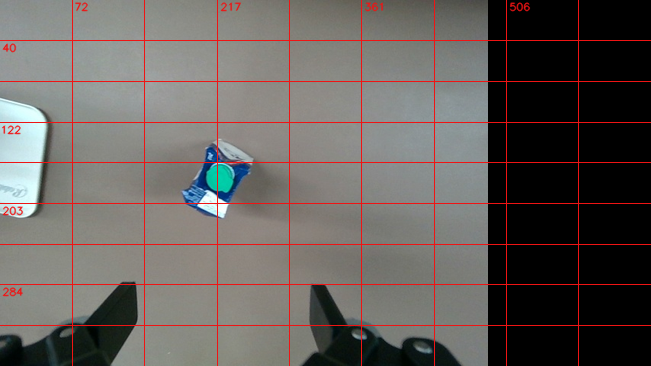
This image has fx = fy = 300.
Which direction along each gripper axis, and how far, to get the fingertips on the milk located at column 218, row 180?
left 0.8 inches, up 1.6 inches, forward 7.9 inches
